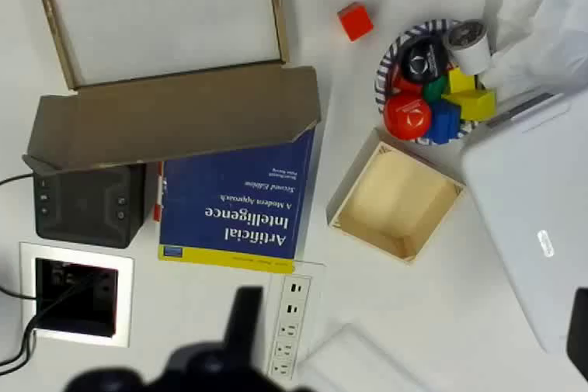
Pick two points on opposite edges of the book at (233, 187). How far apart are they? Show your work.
True span ≈ 18.1 cm
Opposite edges: (163, 180), (303, 195)
Span in the image = √((303 - 163)² + (195 - 180)²) = 141 px
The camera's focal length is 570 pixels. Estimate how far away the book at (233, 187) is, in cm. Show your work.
Depth = focal length × true span / span in the image = 570 × 18.1 / 141 = 73.2 cm
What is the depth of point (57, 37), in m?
0.642
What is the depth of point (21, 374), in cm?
91.3
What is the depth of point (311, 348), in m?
0.902
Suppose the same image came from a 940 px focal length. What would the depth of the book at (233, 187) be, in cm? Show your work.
Depth = focal length × true span / span in the image = 940 × 18.1 / 141 = 120.7 cm
